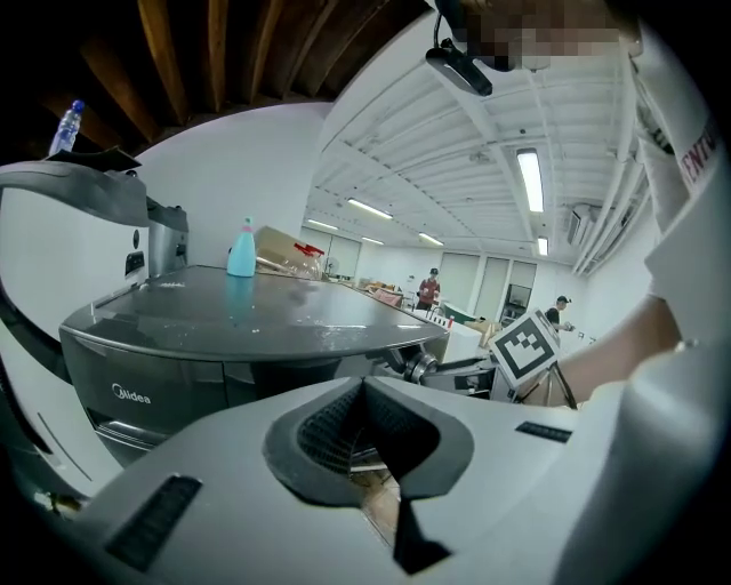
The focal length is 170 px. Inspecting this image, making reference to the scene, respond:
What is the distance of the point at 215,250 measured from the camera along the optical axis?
1109 mm

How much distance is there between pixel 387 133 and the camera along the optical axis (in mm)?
1641

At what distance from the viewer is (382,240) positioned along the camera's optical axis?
5432 millimetres

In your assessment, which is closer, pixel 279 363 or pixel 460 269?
pixel 279 363

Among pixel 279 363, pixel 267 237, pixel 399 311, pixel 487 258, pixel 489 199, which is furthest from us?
pixel 487 258

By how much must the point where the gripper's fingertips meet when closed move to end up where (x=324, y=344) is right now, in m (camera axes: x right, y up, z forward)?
(-0.049, -0.004, 0.075)

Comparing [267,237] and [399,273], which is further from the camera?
[399,273]

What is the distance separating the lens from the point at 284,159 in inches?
49.54

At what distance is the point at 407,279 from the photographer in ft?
18.273

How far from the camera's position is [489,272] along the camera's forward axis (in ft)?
15.413

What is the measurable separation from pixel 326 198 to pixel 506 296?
6.035m

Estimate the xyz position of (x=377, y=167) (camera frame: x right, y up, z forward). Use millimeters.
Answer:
(242, 2022, 2409)

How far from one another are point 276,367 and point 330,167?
3.506m

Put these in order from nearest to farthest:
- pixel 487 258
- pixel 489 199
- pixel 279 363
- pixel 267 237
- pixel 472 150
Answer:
pixel 279 363 → pixel 267 237 → pixel 472 150 → pixel 489 199 → pixel 487 258

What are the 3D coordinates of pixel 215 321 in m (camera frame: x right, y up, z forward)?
(-0.169, -0.033, 0.162)

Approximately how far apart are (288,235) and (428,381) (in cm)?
153.9

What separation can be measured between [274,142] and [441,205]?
3.325 metres

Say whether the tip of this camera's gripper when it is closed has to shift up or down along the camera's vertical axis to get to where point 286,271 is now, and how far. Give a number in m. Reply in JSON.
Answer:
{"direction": "up", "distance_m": 0.174}

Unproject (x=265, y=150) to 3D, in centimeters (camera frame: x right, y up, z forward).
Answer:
(-82.4, 121.9, 110.4)

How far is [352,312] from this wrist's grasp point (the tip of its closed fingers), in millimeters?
237

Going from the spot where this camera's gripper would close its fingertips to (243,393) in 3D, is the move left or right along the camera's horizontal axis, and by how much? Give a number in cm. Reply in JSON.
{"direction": "left", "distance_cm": 11.5}

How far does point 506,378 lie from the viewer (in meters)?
0.151

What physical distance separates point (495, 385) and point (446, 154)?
8.505 feet

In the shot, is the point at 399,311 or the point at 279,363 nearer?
the point at 279,363

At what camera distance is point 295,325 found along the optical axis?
0.218 metres

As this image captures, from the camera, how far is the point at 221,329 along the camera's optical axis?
151mm

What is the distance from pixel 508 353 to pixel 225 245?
1.683 meters
